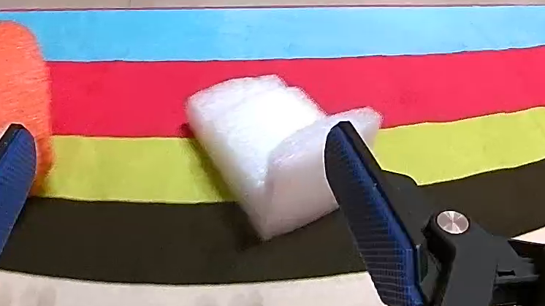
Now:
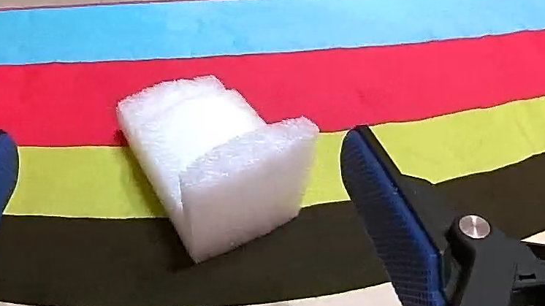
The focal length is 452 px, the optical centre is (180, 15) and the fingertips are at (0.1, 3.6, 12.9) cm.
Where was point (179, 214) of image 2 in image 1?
[256, 196]
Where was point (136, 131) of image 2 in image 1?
[210, 123]
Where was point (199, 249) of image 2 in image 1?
[269, 228]
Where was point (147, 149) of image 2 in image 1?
[223, 138]
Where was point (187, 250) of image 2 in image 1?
[256, 230]
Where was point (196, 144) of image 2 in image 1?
[267, 134]
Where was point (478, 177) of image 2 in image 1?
[503, 172]
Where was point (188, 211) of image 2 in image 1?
[270, 191]
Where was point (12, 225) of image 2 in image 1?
[84, 209]
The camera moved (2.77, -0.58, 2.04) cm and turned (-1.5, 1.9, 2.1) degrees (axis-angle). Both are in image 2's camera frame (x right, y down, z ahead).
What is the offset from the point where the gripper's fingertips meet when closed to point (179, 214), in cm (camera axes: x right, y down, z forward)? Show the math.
Match in image 1: (256, 196)
Lens distortion: too large to triangulate
Depth: about 15.7 cm
Right of the camera: about -0.1 cm
Down from the camera: about 7.4 cm
From the fingertips = (right, down, depth) - fingertips = (-0.1, 7.4, 15.7) - (0.1, 3.6, 12.9) = (-0.2, 3.8, 2.8) cm
Between the fingers? no
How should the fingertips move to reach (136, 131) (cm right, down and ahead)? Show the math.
Match in image 1: (210, 123)
Lens distortion: small
Corrected for the turn = (210, 123) rotated by (1.5, -1.9, -2.1) degrees = (199, 110)
Parallax in x = 199 - 136 = 63 px
Pixels from centre = 199 - 180 = 19 px
Depth = (focal length * move right - pixels from centre * move ahead) / parallax = (452 * 2.77 - 19 * 2.04) / 63 = (1252.04 - 38.76) / 63 = 1213.28 / 63 = 19.3 cm
Right of the camera: about -1.9 cm
Down from the camera: about 5.1 cm
From the fingertips = (right, down, depth) - fingertips = (-1.9, 5.1, 19.3) - (0.1, 3.6, 12.9) = (-2.0, 1.5, 6.4) cm
Between the fingers? no
